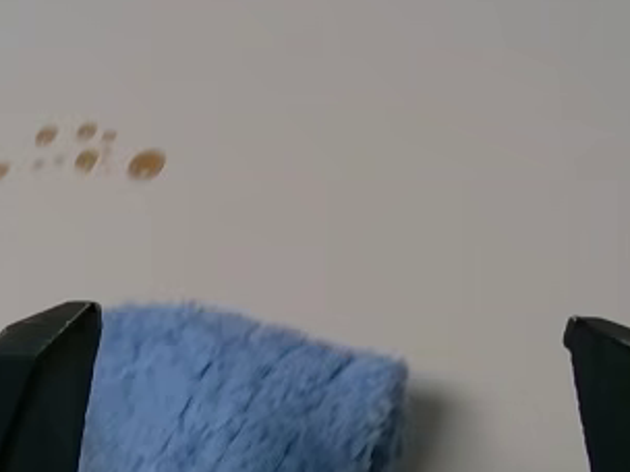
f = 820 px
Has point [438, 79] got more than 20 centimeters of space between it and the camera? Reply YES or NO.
YES
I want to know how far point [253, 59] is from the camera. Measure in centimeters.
Approximately 28.9 centimeters.
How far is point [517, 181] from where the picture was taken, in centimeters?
Estimated at 23.6 centimeters.
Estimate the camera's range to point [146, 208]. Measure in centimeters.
Its depth is about 25.9 centimeters.
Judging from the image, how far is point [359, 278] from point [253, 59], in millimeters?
I get 102 millimeters.
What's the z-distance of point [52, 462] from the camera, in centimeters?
I'd say 9.8 centimeters.
